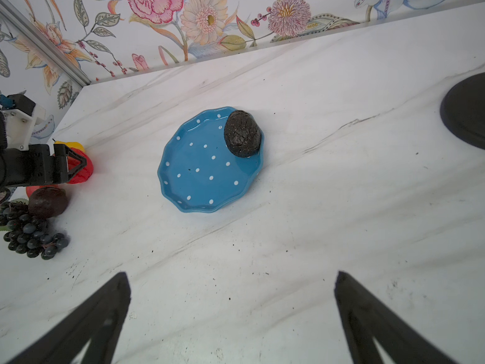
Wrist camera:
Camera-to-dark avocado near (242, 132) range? ~30.5 centimetres.
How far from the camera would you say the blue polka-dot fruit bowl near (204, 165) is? ~36.8 centimetres.
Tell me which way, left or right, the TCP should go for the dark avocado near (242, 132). Right.
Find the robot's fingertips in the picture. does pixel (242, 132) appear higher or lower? Higher.
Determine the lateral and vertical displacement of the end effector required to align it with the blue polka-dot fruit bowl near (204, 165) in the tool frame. 5.0 centimetres to the left, then 7.0 centimetres down.
